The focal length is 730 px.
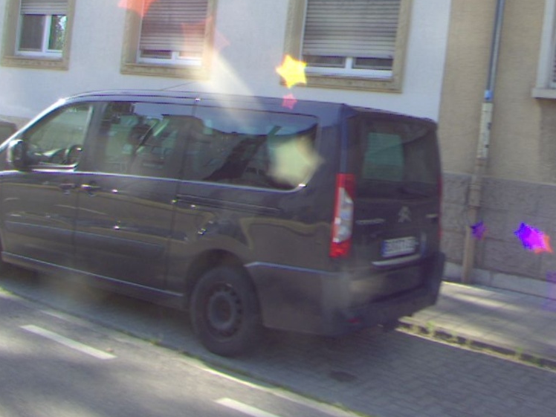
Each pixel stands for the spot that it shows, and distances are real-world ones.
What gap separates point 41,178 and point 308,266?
9.71ft

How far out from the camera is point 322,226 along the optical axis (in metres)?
5.05

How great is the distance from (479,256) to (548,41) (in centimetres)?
260

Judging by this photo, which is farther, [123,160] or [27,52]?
[27,52]

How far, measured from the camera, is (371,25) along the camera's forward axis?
9.92 meters

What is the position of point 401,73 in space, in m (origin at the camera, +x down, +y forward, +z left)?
(-1.70, 9.40, -1.63)

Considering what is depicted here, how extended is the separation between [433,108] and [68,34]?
7444 millimetres

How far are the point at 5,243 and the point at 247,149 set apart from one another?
9.86 ft

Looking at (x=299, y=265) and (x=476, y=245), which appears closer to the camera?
(x=299, y=265)

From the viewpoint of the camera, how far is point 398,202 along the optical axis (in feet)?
18.4

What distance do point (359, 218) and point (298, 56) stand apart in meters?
5.90

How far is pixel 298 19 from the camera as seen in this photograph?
1055cm

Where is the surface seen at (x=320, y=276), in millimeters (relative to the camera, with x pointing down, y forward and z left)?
(447, 5033, -303)

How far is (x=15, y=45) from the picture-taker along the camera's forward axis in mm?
14932

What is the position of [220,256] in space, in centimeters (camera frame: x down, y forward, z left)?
(35, 587, 43)

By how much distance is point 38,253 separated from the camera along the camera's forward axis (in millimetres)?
6917

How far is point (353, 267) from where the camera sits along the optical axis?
5.19 meters

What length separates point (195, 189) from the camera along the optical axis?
573 cm

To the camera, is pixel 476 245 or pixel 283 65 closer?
pixel 476 245

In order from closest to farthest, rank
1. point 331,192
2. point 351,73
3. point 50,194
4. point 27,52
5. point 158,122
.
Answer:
point 331,192
point 158,122
point 50,194
point 351,73
point 27,52

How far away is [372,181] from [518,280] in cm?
398

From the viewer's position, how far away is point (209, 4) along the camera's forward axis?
1149 cm

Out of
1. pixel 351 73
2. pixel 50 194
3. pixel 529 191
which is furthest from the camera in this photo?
pixel 351 73
